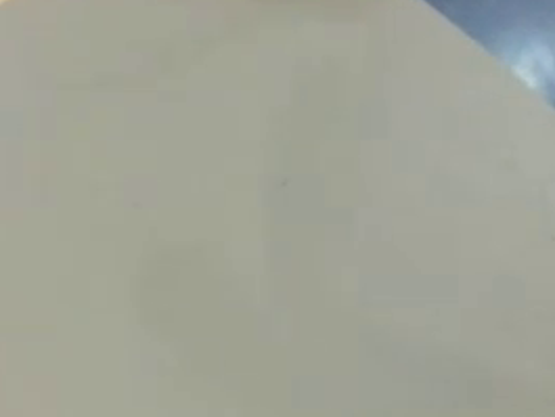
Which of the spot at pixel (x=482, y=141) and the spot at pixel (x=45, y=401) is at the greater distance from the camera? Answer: It's the spot at pixel (x=482, y=141).
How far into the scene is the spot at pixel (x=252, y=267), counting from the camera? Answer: I'd say 45.0 cm.
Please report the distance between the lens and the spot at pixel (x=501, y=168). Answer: It's 51.7 cm away.
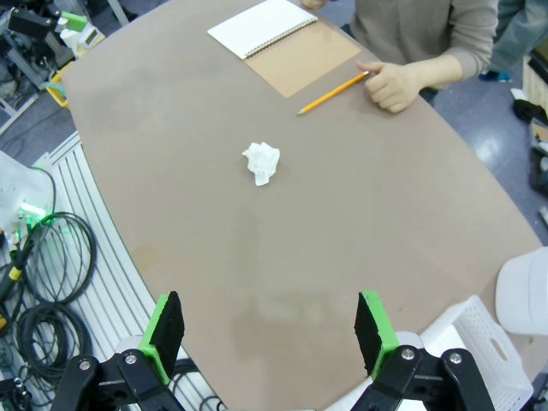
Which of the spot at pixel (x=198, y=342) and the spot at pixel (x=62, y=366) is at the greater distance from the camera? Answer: It's the spot at pixel (x=62, y=366).
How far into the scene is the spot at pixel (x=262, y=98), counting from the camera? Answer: I'd say 54.3 cm.
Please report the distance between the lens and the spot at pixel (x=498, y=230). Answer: It's 44.1 cm away.
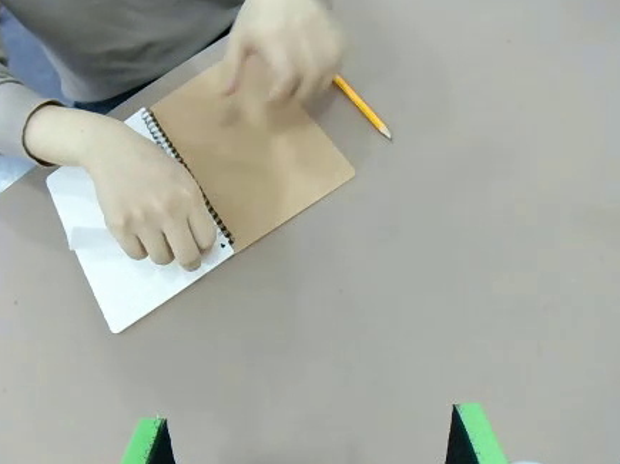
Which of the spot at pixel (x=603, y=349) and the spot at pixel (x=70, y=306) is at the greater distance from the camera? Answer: It's the spot at pixel (x=70, y=306).
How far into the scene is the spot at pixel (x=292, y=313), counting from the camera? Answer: I'd say 44.3 cm.
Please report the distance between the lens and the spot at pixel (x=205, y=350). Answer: It's 44.2 cm away.
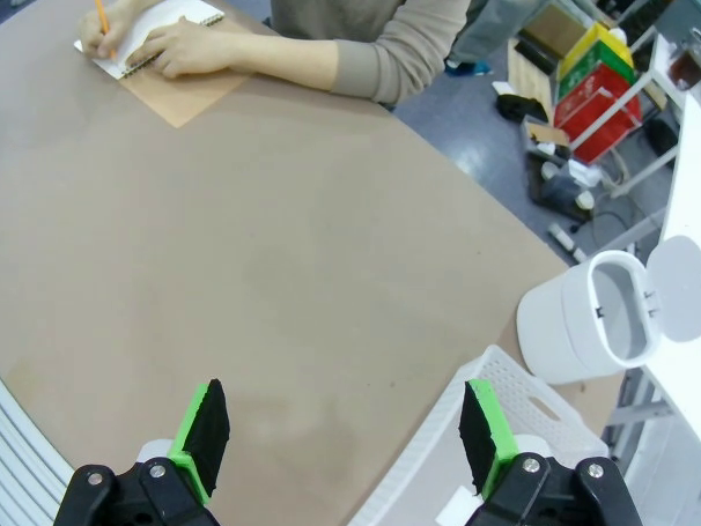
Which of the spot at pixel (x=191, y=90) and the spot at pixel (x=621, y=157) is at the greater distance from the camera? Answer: It's the spot at pixel (x=621, y=157).
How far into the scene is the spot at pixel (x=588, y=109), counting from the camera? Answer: I'd say 176.1 cm.
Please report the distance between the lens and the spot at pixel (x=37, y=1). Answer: It's 51.1 cm away.
